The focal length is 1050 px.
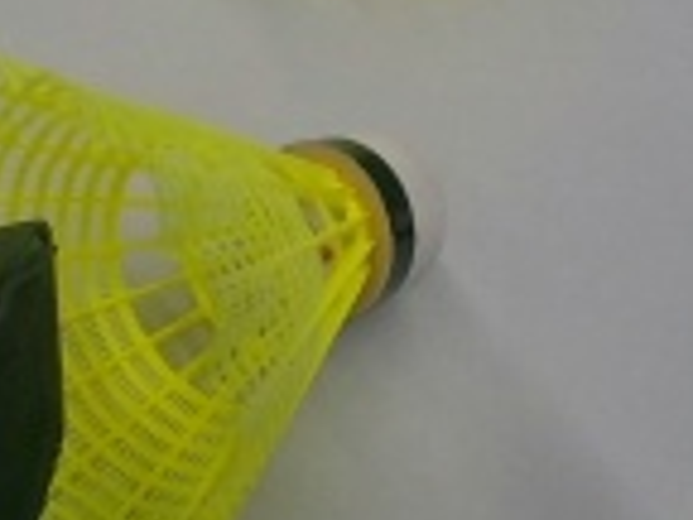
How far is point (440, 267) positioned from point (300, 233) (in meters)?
0.049

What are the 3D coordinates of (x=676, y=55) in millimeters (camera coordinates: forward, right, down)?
(237, 74, -46)

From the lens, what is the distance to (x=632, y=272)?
7.56 inches

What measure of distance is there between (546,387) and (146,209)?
0.228ft

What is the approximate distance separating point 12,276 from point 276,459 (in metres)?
0.070

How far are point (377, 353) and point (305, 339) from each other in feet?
0.116

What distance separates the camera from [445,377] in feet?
0.542

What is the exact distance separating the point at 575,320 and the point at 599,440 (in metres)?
0.023

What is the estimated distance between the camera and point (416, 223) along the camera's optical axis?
5.91 inches

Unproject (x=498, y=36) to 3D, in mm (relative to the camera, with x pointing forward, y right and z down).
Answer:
(221, 32, -47)

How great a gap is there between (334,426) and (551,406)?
0.037 meters

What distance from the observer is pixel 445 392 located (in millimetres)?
164

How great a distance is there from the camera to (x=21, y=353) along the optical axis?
85 mm

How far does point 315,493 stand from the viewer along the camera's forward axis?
147 mm

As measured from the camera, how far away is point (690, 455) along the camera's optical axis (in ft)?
0.562

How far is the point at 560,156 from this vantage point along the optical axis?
0.204m

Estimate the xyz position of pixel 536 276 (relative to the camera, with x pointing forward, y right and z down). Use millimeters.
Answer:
(184, 33, 3)

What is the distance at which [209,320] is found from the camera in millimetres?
144
